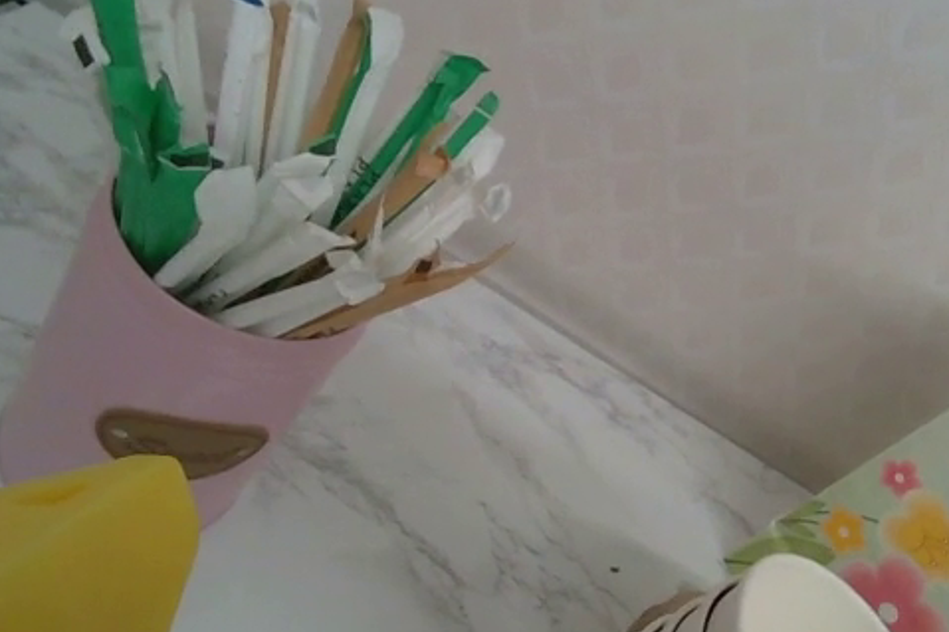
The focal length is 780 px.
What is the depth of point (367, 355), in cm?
48.2
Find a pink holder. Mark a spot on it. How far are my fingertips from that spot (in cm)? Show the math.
Where the fingertips would meet: at (583, 504), depth ~ 9.5 cm
Pink holder: at (131, 373), depth ~ 25.6 cm
Forward = object depth - fingertip depth = 25.6 - 9.5 = 16.1 cm
Right of the fingertips ~ -14.8 cm
Down from the fingertips ~ 0.7 cm
Straight-line distance = sqrt(forward**2 + right**2 + down**2) = sqrt(16.1**2 + (-14.8)**2 + 0.7**2) = 21.9 cm
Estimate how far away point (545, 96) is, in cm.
53.8
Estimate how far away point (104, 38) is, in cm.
20.0
